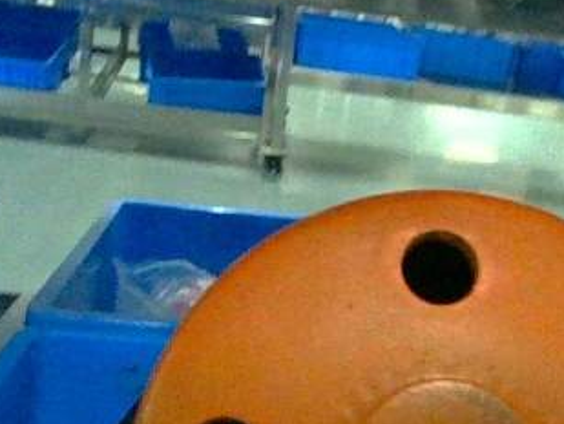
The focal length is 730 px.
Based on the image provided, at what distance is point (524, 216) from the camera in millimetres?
79

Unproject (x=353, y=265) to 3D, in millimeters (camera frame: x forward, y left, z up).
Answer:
(75, -7, -6)

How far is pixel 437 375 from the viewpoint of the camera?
2.74 inches

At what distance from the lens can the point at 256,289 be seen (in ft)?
0.249

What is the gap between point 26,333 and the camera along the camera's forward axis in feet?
1.748

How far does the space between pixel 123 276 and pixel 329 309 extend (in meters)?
0.775

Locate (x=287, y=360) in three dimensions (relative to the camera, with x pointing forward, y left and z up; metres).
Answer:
(0.072, -0.001, -0.014)

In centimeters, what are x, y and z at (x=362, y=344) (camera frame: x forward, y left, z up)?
(7.2, -0.8, -1.3)

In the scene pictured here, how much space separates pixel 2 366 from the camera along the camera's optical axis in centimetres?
47.5

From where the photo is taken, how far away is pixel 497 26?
87.0 cm

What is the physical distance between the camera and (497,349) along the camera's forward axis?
0.071 meters

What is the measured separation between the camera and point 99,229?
2.734 feet

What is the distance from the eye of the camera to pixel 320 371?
7.1 centimetres
